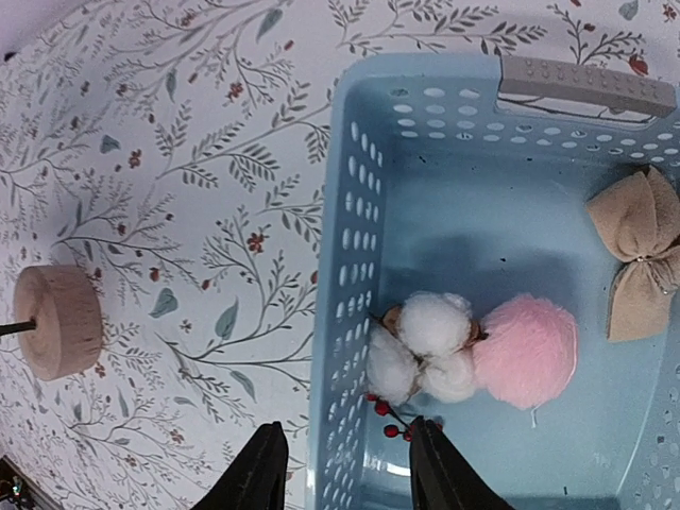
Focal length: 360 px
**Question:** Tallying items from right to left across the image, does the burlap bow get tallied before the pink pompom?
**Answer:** yes

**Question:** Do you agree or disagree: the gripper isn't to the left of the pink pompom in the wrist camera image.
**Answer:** disagree

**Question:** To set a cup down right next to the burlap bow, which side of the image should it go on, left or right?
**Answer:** right

